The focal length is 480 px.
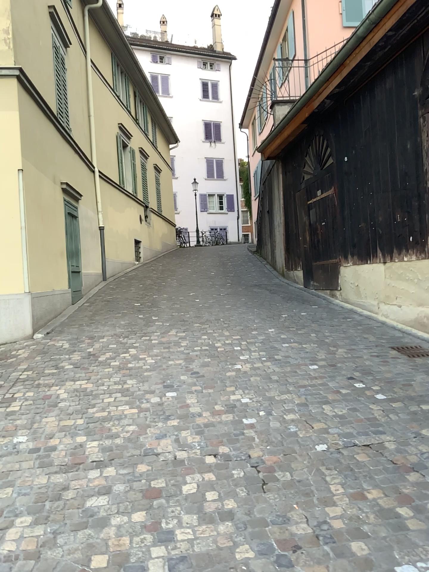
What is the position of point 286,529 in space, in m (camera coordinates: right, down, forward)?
(0.34, 1.18, 2.30)

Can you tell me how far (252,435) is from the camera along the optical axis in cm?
335

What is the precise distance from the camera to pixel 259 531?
229cm

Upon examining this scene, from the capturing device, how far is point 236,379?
4570mm

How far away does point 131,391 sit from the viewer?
14.2 ft

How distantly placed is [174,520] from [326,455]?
3.63 ft

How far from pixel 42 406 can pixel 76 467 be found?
1.16m

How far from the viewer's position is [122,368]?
4977mm

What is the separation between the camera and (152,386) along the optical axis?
443cm

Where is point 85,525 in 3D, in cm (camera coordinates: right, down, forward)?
(-65, 120, 238)

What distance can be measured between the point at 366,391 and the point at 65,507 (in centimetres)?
263

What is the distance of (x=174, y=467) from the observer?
9.61 feet

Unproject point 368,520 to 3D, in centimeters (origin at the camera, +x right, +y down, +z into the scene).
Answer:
(76, 117, 235)

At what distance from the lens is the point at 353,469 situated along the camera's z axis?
9.32 feet

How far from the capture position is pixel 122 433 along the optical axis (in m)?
3.43
